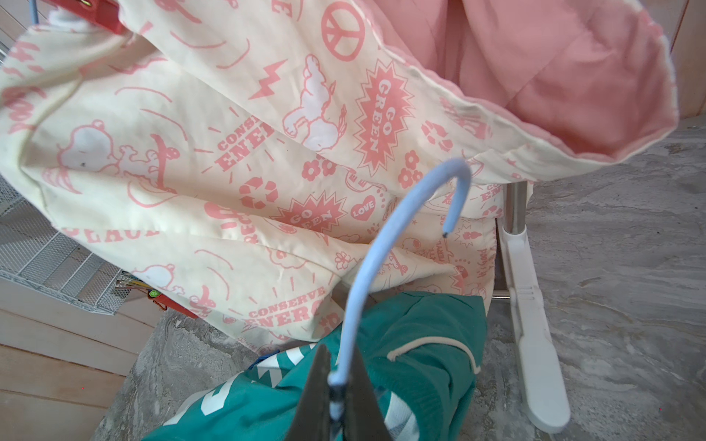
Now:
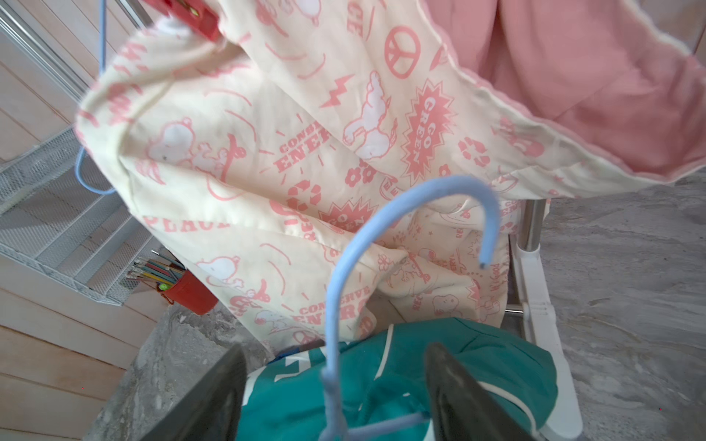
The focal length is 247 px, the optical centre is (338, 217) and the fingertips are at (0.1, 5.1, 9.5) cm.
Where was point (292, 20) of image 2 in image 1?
[204, 3]
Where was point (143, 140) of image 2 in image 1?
[51, 148]
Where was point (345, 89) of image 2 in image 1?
[277, 77]
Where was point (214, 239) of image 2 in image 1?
[143, 248]
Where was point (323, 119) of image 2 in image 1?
[257, 111]
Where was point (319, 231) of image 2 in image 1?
[262, 233]
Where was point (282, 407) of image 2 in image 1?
[256, 407]
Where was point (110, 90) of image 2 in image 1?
[6, 95]
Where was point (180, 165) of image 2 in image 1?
[101, 171]
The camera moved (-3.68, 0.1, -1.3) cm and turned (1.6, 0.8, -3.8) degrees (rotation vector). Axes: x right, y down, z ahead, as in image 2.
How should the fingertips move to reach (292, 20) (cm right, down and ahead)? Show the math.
Match in image 1: (204, 3)
Lens distortion: small
With the camera's turn undone = (204, 3) rotated by (-1.6, -0.8, 3.8) degrees = (217, 5)
Shift in x = 217 - 292 = -75 px
Pixels from centre = 217 - 338 = -121 px
Depth = (focal length * move right - pixels from centre * move ahead) / shift = (247 * (-3.68) - (-121) * (-1.3)) / (-75) = (-908.96 - 157.3) / (-75) = -1066.26 / (-75) = 14.2 cm
Right of the camera: about -2.7 cm
Down from the camera: about -10.6 cm
From the fingertips = (right, down, depth) - fingertips = (-2.7, -10.6, 14.2) - (0.1, 5.1, 9.5) = (-2.8, -15.7, 4.7) cm
Is that point where the fingertips would close? no
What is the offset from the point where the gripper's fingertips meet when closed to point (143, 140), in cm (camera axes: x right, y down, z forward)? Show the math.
Match in image 1: (51, 148)
Lens distortion: small
With the camera's turn undone = (51, 148) rotated by (-1.6, -0.8, 3.8) degrees = (50, 135)
Shift in x = 50 - 143 = -93 px
Pixels from centre = 50 - 338 = -288 px
Depth = (focal length * move right - pixels from centre * move ahead) / shift = (247 * (-3.68) - (-288) * (-1.3)) / (-93) = (-908.96 - 374.4) / (-93) = -1283.36 / (-93) = 13.8 cm
Right of the camera: about -10.9 cm
Down from the camera: about -4.0 cm
From the fingertips = (right, down, depth) - fingertips = (-10.9, -4.0, 13.8) - (0.1, 5.1, 9.5) = (-11.0, -9.1, 4.3) cm
Is that point where the fingertips would close? no
